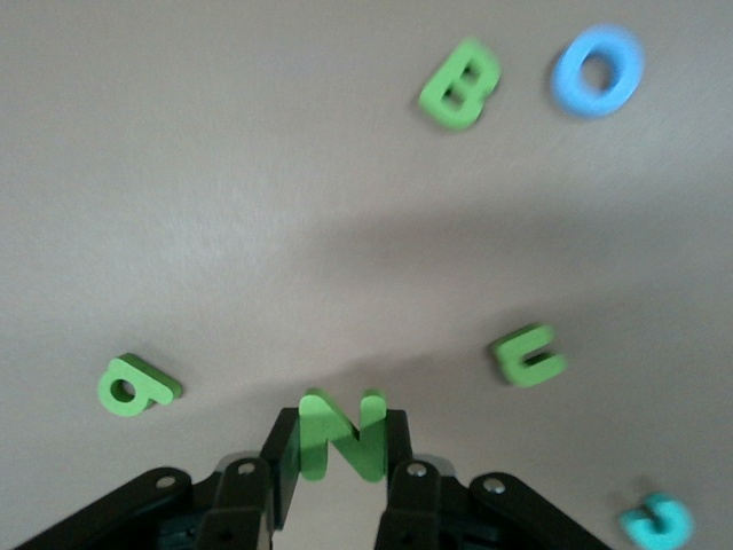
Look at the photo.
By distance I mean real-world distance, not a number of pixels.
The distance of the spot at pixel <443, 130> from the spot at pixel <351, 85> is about 4.1 centimetres.
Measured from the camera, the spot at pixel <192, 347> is 18.7 centimetres away.
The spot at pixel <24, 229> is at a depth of 18.3 centimetres.
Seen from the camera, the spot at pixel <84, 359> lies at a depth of 18.8 centimetres.
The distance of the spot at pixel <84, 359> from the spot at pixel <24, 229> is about 5.9 centimetres.
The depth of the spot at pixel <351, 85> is 17.6 centimetres.
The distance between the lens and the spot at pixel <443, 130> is 17.7 centimetres.
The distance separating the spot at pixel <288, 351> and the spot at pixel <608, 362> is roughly 13.5 centimetres.
